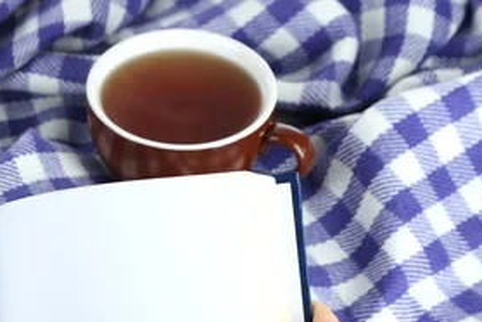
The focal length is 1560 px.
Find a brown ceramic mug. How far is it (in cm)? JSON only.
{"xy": [189, 154], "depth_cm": 80.5}
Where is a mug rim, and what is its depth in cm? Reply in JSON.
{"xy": [183, 44], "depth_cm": 85.7}
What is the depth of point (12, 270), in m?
0.742
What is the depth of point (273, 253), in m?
0.730
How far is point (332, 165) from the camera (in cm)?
88.0
